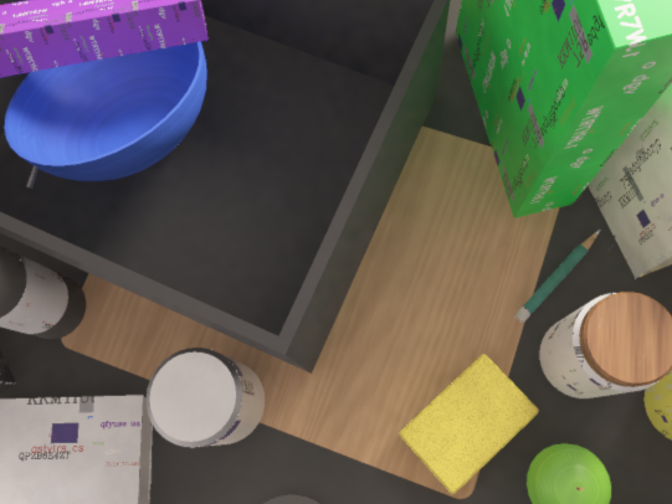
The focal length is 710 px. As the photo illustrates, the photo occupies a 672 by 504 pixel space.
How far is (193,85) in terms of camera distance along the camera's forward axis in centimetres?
57.2

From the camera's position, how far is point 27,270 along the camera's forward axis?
0.57 meters

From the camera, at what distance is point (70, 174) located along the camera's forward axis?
0.57 m

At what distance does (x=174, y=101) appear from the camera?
661 mm

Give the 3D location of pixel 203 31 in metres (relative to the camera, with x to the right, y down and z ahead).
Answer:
(-0.113, -0.187, 0.597)

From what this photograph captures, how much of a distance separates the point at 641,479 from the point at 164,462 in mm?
412

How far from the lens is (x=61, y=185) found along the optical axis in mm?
701

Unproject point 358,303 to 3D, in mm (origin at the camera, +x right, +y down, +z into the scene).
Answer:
(21, 48, 655)

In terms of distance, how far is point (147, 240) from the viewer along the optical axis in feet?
2.23

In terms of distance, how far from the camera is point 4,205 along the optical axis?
2.298 ft

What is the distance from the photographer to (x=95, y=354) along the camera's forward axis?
66.1cm

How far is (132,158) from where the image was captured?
0.56 m

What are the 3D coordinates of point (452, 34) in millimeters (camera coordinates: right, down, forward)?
(118, -221, 715)
